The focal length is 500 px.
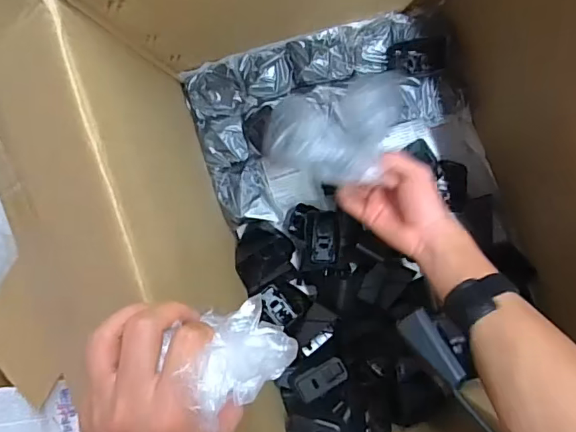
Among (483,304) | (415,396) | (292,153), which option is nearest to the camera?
(483,304)

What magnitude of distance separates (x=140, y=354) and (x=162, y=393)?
0.082 ft

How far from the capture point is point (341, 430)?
2.143 ft

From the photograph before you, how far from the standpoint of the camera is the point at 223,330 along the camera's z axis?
0.304 metres

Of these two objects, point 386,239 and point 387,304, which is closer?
point 386,239

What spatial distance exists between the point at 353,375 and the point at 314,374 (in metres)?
0.053

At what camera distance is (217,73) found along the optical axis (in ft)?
2.032

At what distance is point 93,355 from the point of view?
0.300 metres

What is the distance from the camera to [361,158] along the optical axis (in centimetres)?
47.4

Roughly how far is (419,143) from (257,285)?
0.292m

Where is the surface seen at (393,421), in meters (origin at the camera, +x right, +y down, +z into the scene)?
(0.134, 0.257, 0.631)

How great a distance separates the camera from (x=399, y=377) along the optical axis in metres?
0.634

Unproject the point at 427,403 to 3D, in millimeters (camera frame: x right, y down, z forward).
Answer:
(171, 229, 613)

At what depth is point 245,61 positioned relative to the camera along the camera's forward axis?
61.7 centimetres

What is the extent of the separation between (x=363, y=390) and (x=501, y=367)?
29.3 cm

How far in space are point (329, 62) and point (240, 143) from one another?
0.153 m

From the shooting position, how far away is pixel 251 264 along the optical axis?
0.669 meters

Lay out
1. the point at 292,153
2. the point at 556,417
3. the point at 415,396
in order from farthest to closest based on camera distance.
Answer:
1. the point at 415,396
2. the point at 292,153
3. the point at 556,417

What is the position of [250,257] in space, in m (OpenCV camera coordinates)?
(-0.049, 0.055, 0.668)

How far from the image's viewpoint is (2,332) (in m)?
0.792

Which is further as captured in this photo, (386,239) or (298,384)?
(298,384)

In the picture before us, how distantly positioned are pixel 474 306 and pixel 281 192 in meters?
0.331

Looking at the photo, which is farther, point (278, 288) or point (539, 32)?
point (278, 288)
